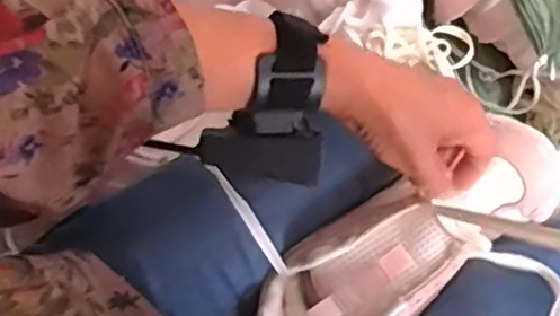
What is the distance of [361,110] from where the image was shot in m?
0.371

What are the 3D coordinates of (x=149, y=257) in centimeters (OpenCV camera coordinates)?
(-8.8, 6.8, 47.6)

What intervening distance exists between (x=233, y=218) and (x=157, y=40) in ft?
0.610

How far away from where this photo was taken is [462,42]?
2.335 feet

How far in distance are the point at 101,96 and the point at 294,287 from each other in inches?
9.93

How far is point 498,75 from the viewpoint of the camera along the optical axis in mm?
882

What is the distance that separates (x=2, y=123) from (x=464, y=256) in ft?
1.022

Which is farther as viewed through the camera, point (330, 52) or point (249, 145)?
point (249, 145)

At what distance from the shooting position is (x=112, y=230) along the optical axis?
49.8 cm

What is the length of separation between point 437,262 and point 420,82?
159 mm

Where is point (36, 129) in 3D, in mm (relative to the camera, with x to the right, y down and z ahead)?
(-102, -12, 299)

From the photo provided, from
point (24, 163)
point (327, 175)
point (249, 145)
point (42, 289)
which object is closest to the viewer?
point (24, 163)

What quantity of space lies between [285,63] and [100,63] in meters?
0.088

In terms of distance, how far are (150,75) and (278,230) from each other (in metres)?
0.193

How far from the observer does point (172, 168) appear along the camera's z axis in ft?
1.692

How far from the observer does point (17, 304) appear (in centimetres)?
31.2

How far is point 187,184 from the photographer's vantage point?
490 mm

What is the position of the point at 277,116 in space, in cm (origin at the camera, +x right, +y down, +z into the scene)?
(-0.1, -2.2, 37.1)

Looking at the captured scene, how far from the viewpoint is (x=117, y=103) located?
318 mm

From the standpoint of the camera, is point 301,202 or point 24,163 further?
point 301,202

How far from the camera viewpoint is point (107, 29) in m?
0.309

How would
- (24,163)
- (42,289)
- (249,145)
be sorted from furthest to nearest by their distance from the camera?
1. (249,145)
2. (42,289)
3. (24,163)

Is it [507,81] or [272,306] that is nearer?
[272,306]
